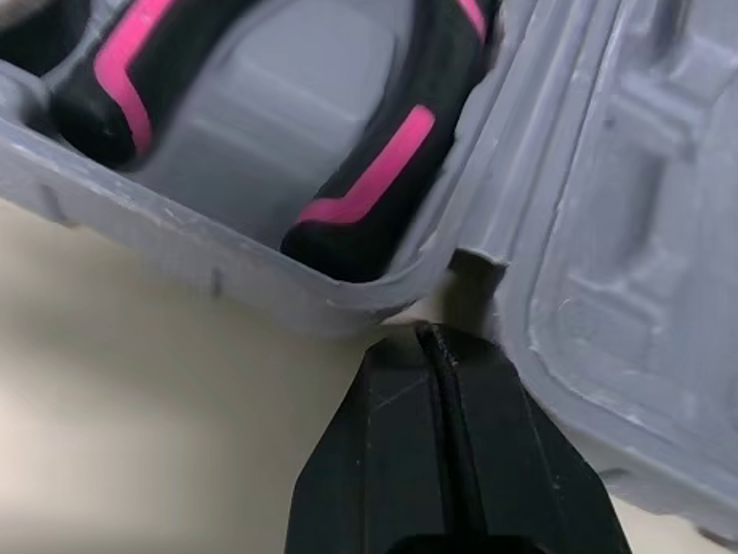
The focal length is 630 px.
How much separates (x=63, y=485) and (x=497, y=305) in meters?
0.063

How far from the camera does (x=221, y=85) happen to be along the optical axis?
107 mm

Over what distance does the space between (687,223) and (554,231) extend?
44 millimetres

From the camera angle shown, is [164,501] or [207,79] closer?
[164,501]

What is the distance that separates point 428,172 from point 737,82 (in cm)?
9.4

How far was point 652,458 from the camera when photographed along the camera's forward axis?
8.0cm

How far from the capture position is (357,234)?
0.294 ft

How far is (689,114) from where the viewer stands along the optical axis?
136 millimetres

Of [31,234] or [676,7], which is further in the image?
[676,7]

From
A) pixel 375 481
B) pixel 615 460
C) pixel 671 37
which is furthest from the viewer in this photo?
pixel 671 37

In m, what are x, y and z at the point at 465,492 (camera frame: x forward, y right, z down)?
(0.060, 0.009, 0.021)

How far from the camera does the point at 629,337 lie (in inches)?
4.19

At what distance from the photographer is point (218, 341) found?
9.3 cm

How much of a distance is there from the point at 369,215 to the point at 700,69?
0.314 feet

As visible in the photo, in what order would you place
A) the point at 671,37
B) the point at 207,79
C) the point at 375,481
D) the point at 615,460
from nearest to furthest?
the point at 375,481
the point at 615,460
the point at 207,79
the point at 671,37

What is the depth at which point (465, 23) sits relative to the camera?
0.366ft

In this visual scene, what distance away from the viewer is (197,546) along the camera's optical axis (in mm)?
82

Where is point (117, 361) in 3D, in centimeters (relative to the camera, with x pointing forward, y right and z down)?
(9.0, -3.6, 1.2)

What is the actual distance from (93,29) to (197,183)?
33 millimetres

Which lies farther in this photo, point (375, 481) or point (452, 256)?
point (452, 256)

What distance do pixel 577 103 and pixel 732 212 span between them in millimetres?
44

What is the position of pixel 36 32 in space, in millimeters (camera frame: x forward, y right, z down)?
(98, -52, -38)

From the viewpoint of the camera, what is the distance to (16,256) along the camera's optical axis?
0.091m
